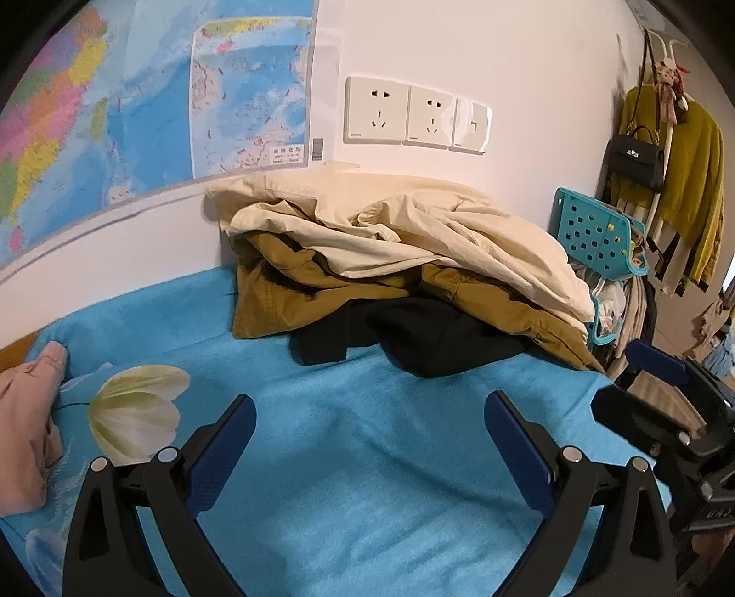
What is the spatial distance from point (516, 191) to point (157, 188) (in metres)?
0.309

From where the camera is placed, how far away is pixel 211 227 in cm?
14.4

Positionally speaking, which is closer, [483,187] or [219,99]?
[219,99]

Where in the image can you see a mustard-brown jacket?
[279,299]

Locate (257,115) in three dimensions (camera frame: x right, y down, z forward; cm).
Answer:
(-5.6, -10.2, 10.9)

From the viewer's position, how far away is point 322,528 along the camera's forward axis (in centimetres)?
9.3

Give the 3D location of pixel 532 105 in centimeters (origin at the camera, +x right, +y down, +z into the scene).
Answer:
(16.4, -20.9, 18.4)

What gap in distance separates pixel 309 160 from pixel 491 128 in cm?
15.9

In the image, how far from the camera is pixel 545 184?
10.55 inches

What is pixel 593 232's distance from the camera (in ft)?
0.898

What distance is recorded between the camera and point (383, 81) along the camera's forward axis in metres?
0.123

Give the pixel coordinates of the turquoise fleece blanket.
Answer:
(349,481)

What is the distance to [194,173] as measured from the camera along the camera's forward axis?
4.42 inches

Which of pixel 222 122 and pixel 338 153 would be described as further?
pixel 338 153

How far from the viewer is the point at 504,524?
0.307 ft

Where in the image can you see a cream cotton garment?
[413, 229]

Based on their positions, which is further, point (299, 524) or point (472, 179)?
point (472, 179)

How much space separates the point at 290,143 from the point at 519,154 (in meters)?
0.223

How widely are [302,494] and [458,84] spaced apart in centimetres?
26.3

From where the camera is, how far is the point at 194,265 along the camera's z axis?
0.497 feet

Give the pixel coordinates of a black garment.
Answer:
(426, 334)
